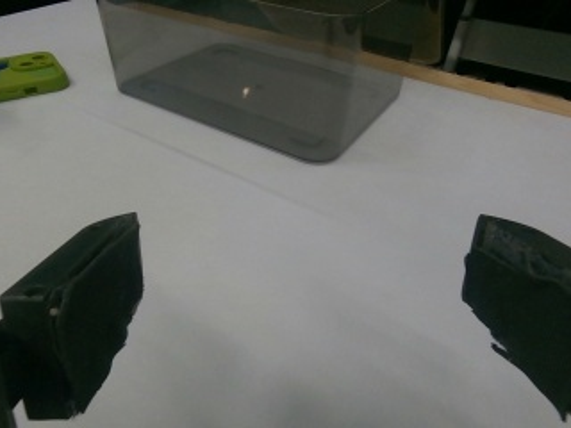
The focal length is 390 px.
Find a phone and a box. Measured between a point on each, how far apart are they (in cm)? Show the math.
Phone: at (0, 79), depth ≈ 34.7 cm
Box: at (243, 65), depth ≈ 25.8 cm
Gap across the image ≈ 22.4 cm
Depth gap = 34.7 − 25.8 = 8.9 cm
Distance = √(gap across the image² + depth gap²) = √(22.4² + 8.9²) = 24.1 cm
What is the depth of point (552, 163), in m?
0.28
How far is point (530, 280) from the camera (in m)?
0.07
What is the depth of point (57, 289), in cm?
6.1
